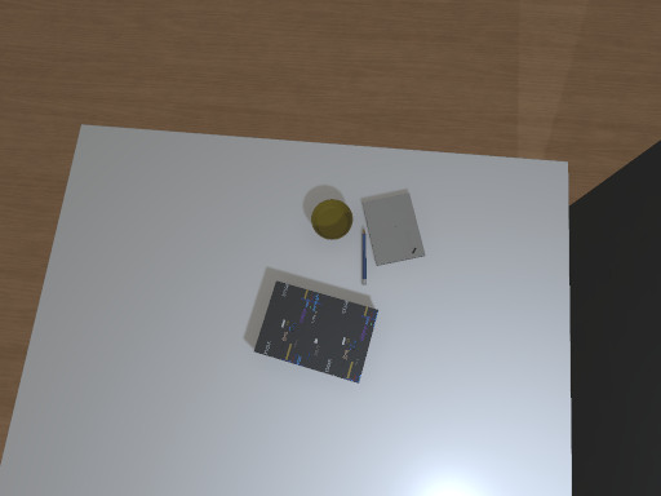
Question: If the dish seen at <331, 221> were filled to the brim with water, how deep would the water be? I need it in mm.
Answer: approximately 29 millimeters

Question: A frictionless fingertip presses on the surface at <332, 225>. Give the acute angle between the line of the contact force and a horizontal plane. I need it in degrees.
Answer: approximately 90 deg

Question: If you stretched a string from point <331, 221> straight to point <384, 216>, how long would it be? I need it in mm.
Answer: approximately 116 millimeters

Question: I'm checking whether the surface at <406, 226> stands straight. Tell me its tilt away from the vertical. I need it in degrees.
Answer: approximately 90 deg

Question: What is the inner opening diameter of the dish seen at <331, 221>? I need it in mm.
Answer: approximately 88 millimeters

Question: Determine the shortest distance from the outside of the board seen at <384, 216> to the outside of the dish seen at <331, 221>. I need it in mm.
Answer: approximately 32 millimeters

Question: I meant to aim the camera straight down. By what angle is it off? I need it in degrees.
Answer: approximately 14 deg

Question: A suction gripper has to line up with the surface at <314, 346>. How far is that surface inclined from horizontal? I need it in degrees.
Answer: approximately 0 deg

